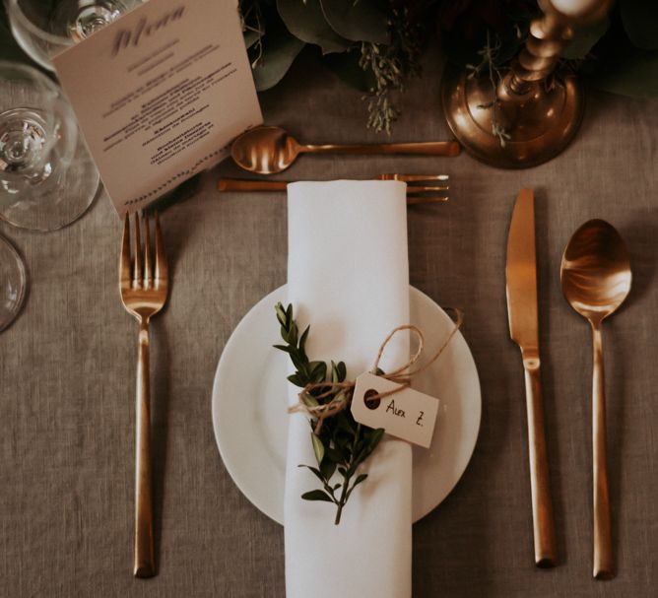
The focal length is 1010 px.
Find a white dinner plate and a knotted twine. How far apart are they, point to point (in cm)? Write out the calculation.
White dinner plate: at (268, 404), depth ≈ 59.5 cm
Knotted twine: at (349, 385), depth ≈ 55.8 cm
Difference in the image plane ≈ 4.9 cm
Depth difference = 59.5 − 55.8 = 3.7 cm
Total distance = √(difference in the image plane² + depth difference²) = √(4.9² + 3.7²) = 6.1 cm
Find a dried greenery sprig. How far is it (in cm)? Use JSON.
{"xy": [336, 429], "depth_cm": 55.9}
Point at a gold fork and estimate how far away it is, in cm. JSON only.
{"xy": [143, 308], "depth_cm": 61.6}
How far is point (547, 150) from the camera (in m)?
0.643
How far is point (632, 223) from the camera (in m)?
0.643
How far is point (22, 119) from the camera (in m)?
0.636
